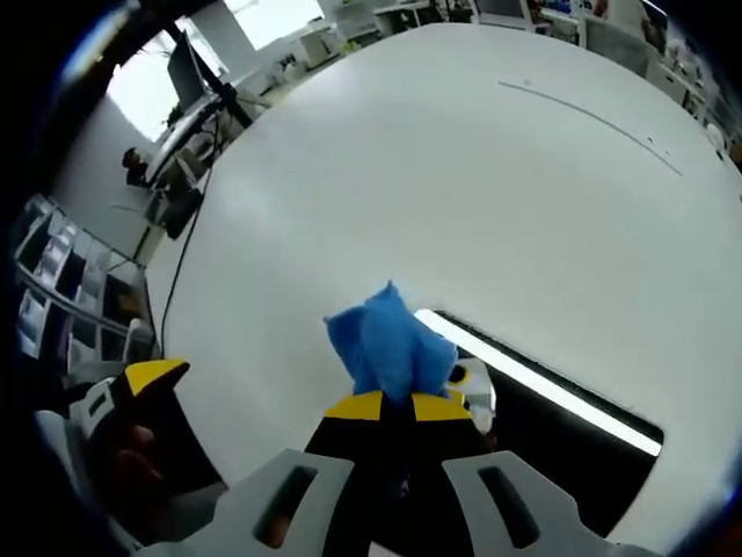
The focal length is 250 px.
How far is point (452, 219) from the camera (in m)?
0.171
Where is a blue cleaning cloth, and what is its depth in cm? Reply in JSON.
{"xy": [390, 353], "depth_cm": 11.5}
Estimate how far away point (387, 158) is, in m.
0.215
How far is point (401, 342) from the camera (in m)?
0.116
